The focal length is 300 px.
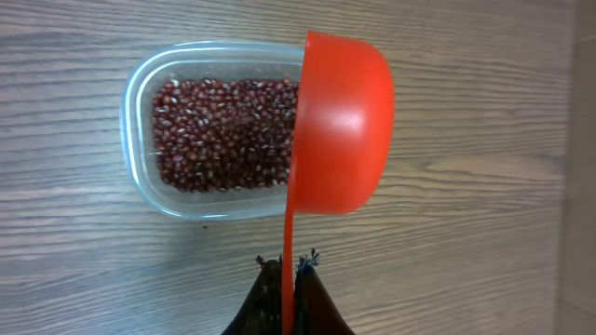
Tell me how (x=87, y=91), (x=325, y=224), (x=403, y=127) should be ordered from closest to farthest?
(x=87, y=91) < (x=325, y=224) < (x=403, y=127)

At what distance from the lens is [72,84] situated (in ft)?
0.761

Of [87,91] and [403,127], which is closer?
[87,91]

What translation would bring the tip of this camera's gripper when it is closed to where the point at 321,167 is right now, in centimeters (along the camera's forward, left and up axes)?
(0.6, -0.9, 3.5)

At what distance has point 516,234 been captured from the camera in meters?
0.414

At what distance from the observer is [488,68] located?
14.61 inches

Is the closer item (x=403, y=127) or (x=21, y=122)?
(x=21, y=122)

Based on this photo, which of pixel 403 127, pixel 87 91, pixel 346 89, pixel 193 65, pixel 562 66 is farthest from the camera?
pixel 562 66

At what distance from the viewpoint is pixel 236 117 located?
0.249m

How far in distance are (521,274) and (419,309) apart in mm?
179

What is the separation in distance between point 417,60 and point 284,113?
179mm

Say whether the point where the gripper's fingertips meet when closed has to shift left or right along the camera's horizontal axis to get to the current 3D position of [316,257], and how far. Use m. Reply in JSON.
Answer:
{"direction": "right", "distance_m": 0.021}

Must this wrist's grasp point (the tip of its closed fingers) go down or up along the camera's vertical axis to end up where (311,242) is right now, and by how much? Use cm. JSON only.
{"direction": "down", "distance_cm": 4.4}

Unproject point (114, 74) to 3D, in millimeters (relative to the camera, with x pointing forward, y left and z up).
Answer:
(241, 146, 73)

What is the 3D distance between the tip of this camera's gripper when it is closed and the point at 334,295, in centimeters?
25.9

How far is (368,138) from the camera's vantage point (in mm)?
100

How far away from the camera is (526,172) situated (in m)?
0.410

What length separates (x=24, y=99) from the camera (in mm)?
223

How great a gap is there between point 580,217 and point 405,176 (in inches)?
11.81

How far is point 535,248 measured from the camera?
0.429m

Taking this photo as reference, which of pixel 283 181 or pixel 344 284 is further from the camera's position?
pixel 344 284

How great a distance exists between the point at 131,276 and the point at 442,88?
375 mm

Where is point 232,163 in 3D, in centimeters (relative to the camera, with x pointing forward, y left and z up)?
(24.4, 5.1, 0.2)

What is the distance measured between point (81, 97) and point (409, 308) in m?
0.401

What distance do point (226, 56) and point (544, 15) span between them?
0.441 m

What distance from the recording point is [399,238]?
1.144 ft

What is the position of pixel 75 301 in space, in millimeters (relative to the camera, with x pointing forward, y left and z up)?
(246, 181, -112)
